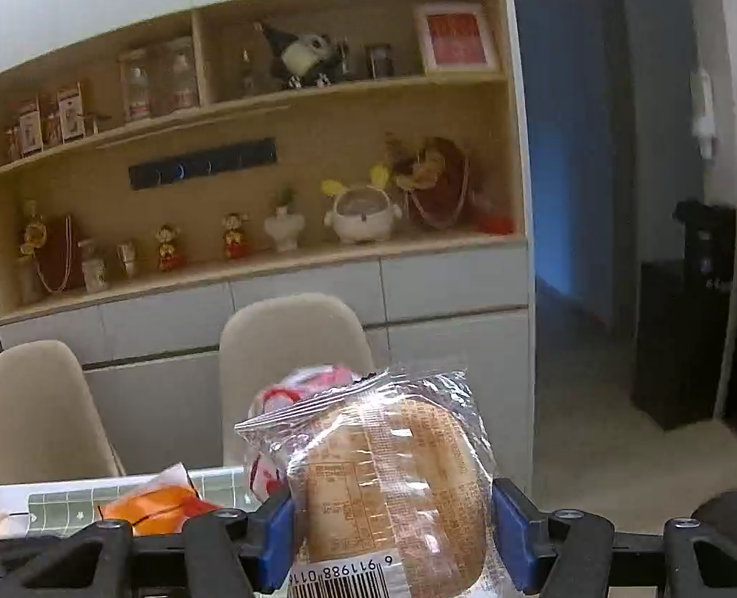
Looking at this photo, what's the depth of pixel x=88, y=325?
approximately 146.5 cm
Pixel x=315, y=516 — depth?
approximately 12.0 cm
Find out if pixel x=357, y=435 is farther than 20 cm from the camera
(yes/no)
no
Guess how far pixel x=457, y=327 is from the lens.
approximately 152.0 cm
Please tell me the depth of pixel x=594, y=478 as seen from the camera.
approximately 185.5 cm
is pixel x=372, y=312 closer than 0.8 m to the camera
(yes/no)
no
